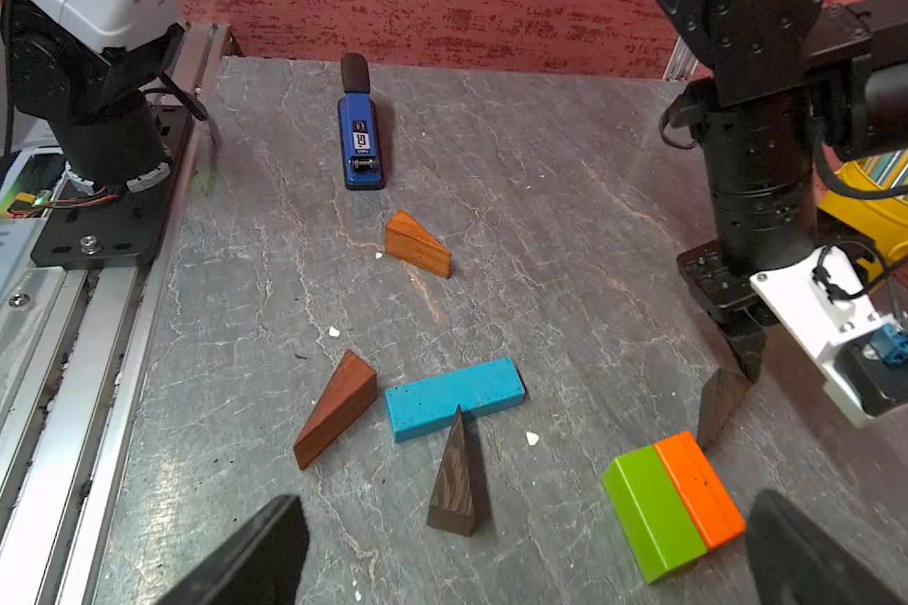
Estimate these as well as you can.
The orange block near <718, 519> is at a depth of 0.273 meters.
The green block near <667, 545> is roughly 0.038 meters across.
